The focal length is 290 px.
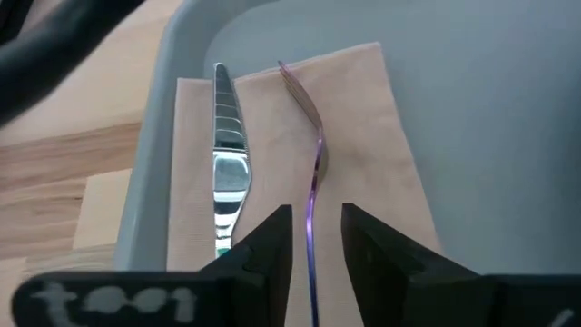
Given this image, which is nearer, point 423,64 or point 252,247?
point 252,247

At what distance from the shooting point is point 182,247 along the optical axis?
137mm

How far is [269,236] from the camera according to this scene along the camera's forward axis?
3.04 inches

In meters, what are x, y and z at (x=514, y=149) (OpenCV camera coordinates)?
(0.101, -0.008, 0.133)

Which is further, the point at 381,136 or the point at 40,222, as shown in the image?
the point at 40,222

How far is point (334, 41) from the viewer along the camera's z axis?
0.599 feet

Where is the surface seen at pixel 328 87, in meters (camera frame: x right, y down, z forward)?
(0.019, -0.043, 0.161)

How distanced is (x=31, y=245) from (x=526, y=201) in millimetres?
251

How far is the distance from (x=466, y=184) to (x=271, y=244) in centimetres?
10.2

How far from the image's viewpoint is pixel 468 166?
134 mm

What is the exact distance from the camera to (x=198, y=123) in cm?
16.6

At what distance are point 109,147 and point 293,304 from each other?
0.486ft

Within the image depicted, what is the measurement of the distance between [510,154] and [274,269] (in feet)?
0.419

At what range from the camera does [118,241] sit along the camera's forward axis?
133mm

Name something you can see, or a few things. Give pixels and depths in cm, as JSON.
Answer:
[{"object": "beige napkin", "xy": [363, 119], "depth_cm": 14.8}, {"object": "fork", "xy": [310, 222], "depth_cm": 13.3}, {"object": "knife", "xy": [228, 154], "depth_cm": 15.3}]

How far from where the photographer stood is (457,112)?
0.481 ft

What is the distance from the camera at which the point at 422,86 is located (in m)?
0.157

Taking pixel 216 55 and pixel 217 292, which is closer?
pixel 217 292
